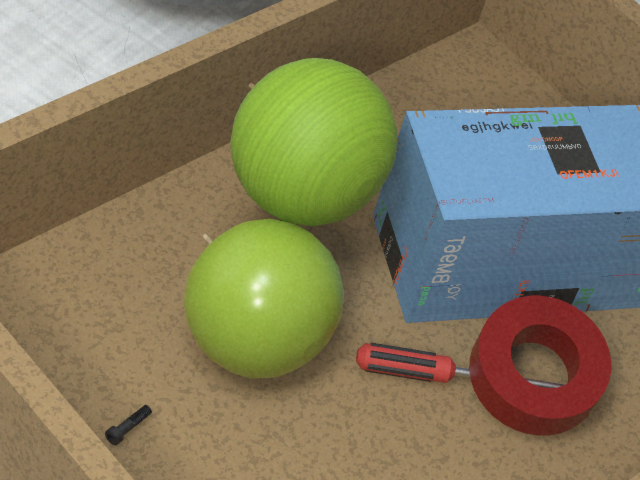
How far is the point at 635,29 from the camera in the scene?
2.766 feet

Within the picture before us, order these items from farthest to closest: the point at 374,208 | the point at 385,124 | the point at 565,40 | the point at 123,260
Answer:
the point at 565,40, the point at 374,208, the point at 123,260, the point at 385,124

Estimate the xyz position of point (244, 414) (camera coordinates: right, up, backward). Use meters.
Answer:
(-0.033, -0.077, -0.727)

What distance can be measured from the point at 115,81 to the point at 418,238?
155 mm

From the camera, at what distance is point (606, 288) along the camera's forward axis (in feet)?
2.599

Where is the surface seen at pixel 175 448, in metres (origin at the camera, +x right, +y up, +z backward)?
(-0.062, -0.090, -0.709)

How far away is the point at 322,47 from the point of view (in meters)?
0.831

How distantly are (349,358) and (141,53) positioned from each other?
21.6 cm

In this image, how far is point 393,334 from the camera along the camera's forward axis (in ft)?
2.535

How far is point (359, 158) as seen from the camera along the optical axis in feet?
2.289

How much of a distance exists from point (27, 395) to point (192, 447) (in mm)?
106

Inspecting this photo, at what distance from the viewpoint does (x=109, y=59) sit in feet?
2.821

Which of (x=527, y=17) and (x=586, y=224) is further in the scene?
(x=527, y=17)

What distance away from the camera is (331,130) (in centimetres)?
69.1

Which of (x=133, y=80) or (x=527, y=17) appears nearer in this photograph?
(x=133, y=80)

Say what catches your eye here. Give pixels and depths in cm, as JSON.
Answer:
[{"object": "bolt", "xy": [127, 425], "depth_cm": 70.5}]

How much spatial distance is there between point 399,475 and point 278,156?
0.150m

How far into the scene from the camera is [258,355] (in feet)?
2.298
